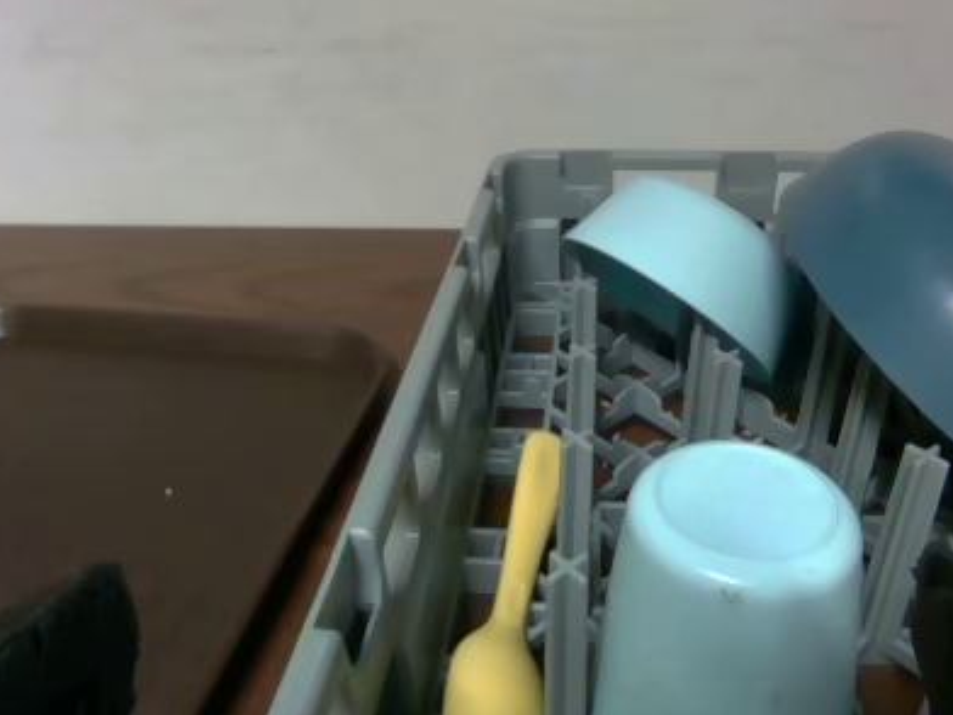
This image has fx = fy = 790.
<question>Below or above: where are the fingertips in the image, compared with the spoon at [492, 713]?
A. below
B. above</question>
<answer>B</answer>
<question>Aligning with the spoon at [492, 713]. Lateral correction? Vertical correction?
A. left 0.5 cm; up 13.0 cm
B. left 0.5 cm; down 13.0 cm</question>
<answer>B</answer>
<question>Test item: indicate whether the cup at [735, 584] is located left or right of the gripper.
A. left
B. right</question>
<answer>B</answer>
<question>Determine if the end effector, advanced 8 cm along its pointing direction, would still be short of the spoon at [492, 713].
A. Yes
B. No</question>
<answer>A</answer>
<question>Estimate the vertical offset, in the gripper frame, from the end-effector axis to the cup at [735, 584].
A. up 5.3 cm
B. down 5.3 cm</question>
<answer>B</answer>
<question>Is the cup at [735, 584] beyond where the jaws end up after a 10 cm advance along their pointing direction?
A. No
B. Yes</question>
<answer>A</answer>
